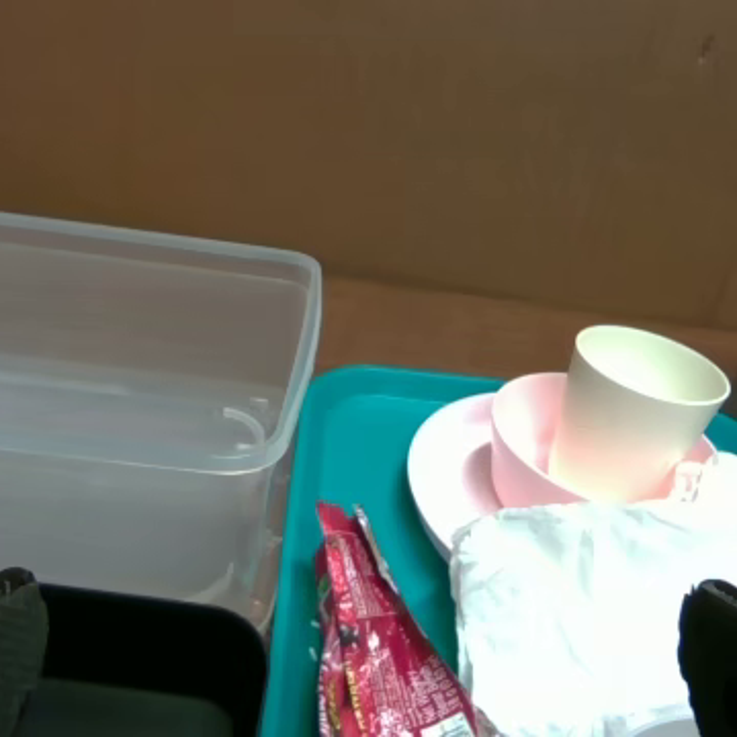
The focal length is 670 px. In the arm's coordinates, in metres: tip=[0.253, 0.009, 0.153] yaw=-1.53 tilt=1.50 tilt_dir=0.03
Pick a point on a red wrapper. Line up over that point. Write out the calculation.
Red wrapper: pixel (389, 686)
Spot straight below the gripper: below the image
Gap right in the image ~ 0.032 m
Gap up in the image ~ 0.091 m
Image right, in the arm's axes = (cos(yaw), sin(yaw)) = (cos(-1.53), sin(-1.53)) = (0.041, -0.999)
Image up, in the arm's axes = (-sin(yaw), cos(yaw)) = (0.999, 0.041)
Move = gap right * image right + gap up * image up = 0.032 * (0.041, -0.999) + 0.091 * (0.999, 0.041) = (0.092, -0.028) m
New position = tip + move = (0.253, 0.009) + (0.092, -0.028) = (0.345, -0.019) m
Distance to move = sqrt(0.092**2 + (-0.028)**2) = 0.096 m
Lined up to begin with (within 0.02 m)? 0.096 >= 0.02, so no
